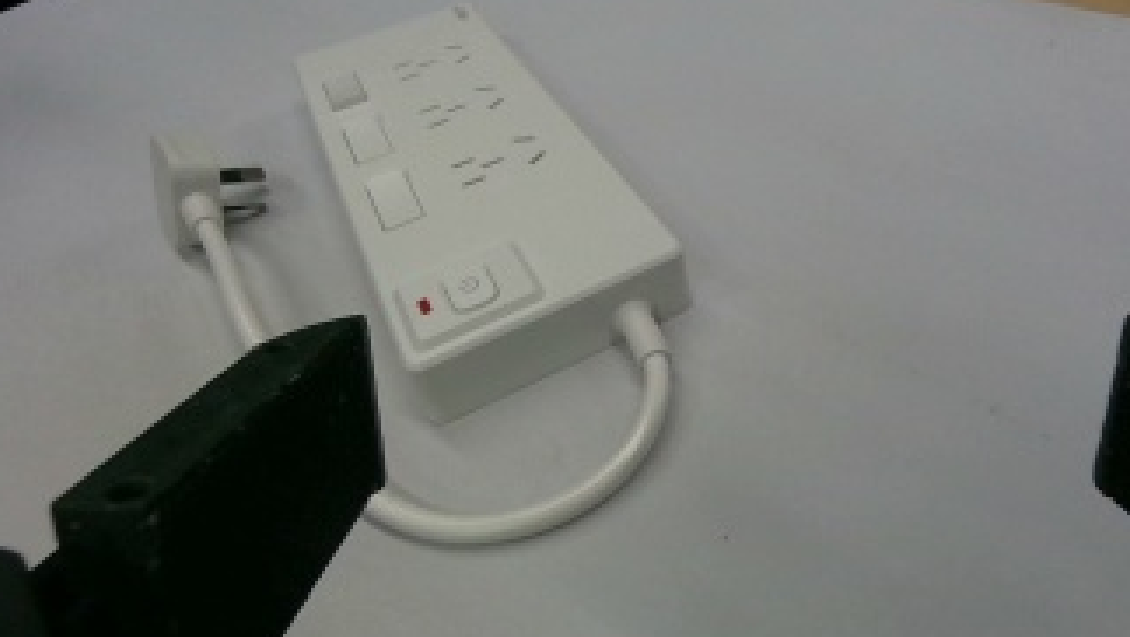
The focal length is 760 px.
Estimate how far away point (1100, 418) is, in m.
0.198
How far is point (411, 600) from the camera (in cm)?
18.2
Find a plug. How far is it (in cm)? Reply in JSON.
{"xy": [190, 176], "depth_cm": 26.6}
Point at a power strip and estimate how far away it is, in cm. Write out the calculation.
Location: (512, 236)
Edges: (362, 244), (584, 140)
Apparent size = √((584 − 362)² + (244 − 140)²) = 245 px
True size ≈ 8.2 cm
Distance from the camera = focal length × true size ÷ apparent size = 760 × 8.2 ÷ 245 = 25.4 cm
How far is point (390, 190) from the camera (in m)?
0.261
